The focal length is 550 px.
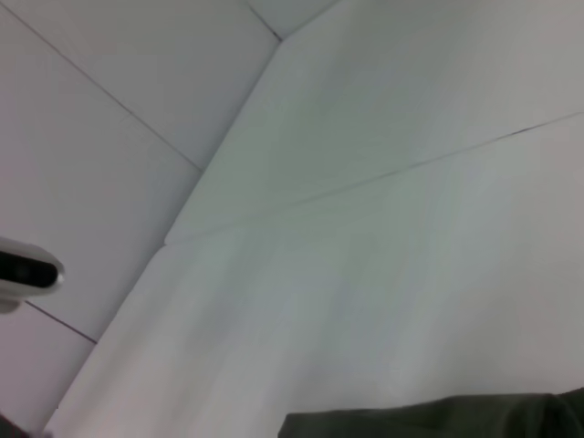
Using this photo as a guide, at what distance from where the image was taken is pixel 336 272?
539 millimetres

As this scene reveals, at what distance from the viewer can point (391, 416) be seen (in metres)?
0.365

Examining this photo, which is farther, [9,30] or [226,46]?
[226,46]

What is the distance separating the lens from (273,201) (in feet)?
2.507

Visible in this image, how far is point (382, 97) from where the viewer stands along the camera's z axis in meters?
0.719

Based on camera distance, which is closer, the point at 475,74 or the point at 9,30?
the point at 475,74

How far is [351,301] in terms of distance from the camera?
49.3 cm

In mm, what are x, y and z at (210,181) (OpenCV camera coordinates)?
(-163, -75, 1035)

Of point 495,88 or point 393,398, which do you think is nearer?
point 393,398

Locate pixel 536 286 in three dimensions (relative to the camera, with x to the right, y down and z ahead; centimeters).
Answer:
(15.5, 4.3, 36.3)

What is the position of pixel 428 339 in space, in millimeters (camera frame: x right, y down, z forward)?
(94, 86, 400)

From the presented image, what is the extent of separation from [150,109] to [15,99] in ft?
0.791

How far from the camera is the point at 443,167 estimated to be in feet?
1.716

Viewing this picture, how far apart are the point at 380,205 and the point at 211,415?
0.265m

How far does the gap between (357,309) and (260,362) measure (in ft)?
0.374

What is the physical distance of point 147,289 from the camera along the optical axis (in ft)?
2.995

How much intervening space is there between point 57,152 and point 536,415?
0.888 metres

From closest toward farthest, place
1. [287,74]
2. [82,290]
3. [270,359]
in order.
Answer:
[270,359], [82,290], [287,74]

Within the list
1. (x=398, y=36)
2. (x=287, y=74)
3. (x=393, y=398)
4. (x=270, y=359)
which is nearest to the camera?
(x=393, y=398)

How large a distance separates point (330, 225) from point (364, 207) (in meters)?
0.047

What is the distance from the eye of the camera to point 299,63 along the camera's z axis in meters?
1.096

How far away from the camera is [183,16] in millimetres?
1173

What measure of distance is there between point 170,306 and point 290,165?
0.875 feet
